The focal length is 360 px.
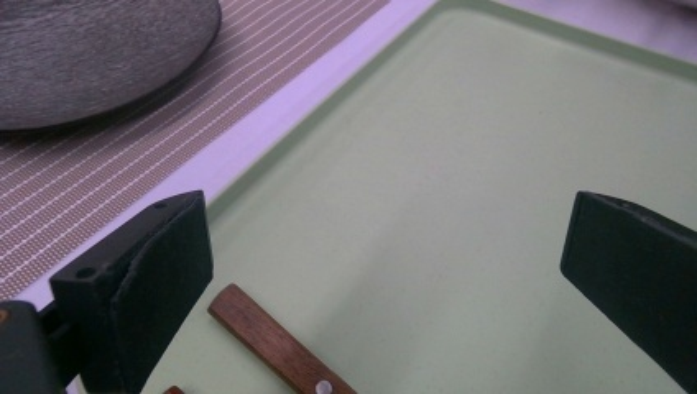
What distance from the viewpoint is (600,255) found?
8.2cm

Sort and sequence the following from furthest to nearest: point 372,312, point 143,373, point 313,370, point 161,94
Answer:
point 161,94 → point 372,312 → point 313,370 → point 143,373

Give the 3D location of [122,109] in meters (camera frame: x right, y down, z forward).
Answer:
(-0.154, -0.060, 0.242)

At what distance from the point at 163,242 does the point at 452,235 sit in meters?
0.151

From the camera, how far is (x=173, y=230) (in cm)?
7.4

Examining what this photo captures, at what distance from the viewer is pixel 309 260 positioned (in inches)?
7.06

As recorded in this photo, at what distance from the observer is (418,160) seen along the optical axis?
0.717 ft

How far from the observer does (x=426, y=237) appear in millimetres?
188

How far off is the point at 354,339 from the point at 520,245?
100mm

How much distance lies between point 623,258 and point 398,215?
0.123 m

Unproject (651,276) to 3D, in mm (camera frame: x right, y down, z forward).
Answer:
(61, 16, 71)

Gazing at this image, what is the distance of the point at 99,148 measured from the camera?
222 mm

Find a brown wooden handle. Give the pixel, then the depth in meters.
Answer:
(273, 348), 0.148 meters

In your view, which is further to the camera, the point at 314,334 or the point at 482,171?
the point at 482,171

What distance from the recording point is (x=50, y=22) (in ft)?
0.930

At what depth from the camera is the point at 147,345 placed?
66 mm

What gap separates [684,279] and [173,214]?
10.1cm

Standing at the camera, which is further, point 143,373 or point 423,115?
point 423,115
